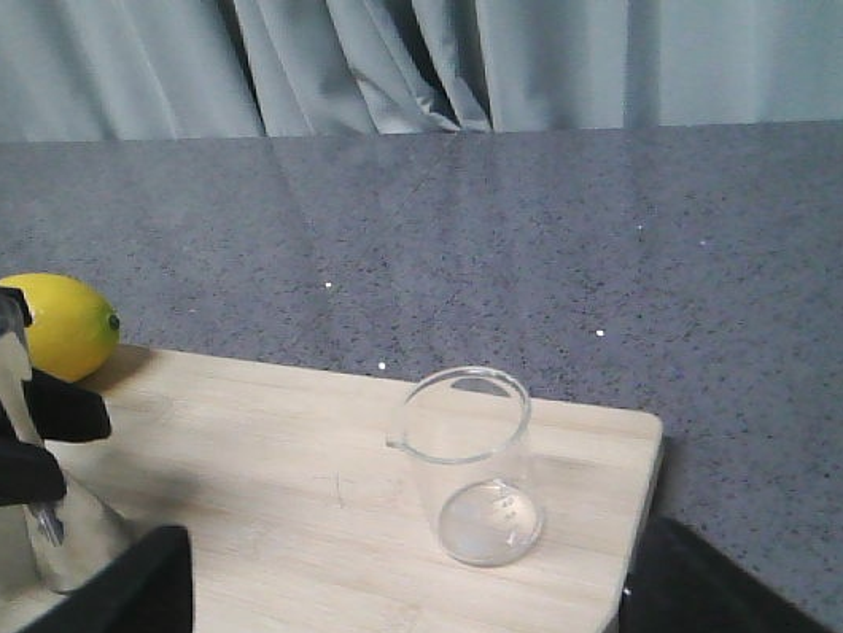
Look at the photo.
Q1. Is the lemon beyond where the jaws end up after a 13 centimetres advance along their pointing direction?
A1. Yes.

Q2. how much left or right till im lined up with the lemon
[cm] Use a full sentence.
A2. For the fingers to line up with the lemon, the hand should shift 17.8 centimetres left.

